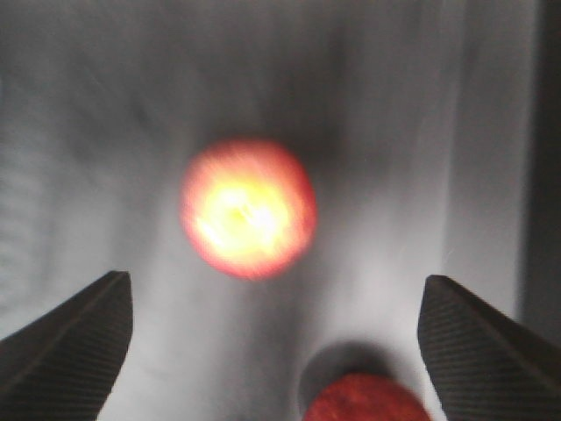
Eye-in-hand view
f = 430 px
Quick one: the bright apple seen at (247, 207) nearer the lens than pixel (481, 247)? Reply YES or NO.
YES

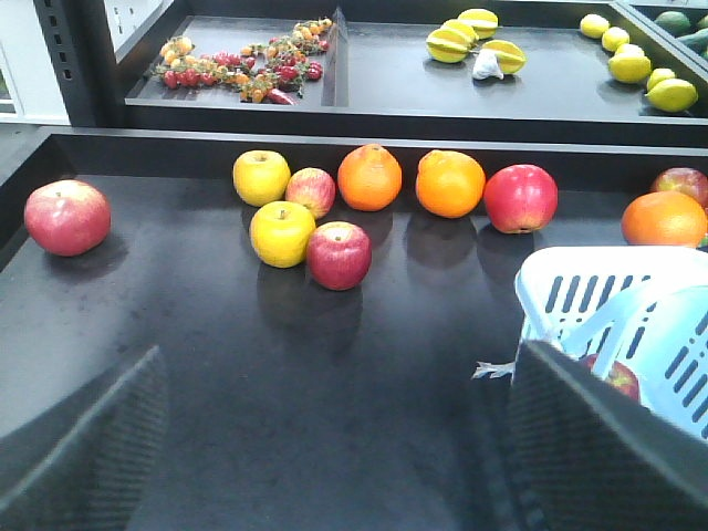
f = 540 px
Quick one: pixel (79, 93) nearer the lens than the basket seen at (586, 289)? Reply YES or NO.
NO

